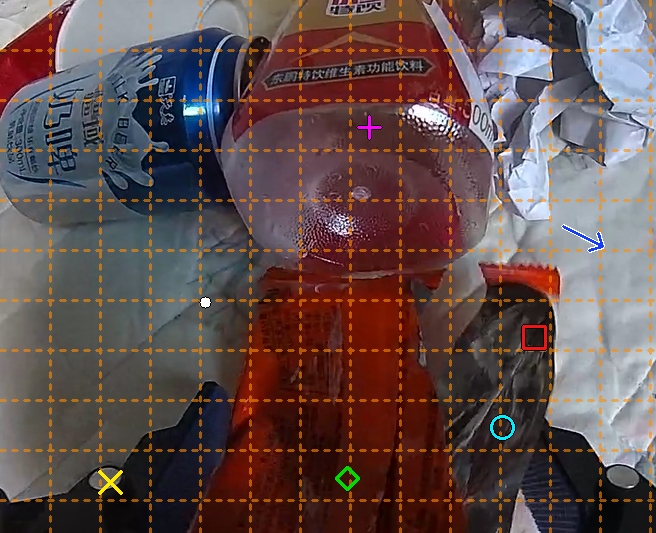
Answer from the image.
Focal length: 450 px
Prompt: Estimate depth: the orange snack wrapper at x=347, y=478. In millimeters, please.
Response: 86 mm

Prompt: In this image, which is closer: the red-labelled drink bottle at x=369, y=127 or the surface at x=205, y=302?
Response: the red-labelled drink bottle at x=369, y=127

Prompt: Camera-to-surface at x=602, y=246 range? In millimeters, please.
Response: 132 mm

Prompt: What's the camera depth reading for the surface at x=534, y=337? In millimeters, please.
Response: 96 mm

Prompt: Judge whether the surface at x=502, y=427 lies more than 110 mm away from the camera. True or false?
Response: false

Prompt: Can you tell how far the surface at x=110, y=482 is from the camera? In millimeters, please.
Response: 71 mm

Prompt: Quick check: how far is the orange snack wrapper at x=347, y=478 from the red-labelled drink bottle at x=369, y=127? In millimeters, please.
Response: 73 mm

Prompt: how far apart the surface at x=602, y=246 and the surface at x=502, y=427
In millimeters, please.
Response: 84 mm

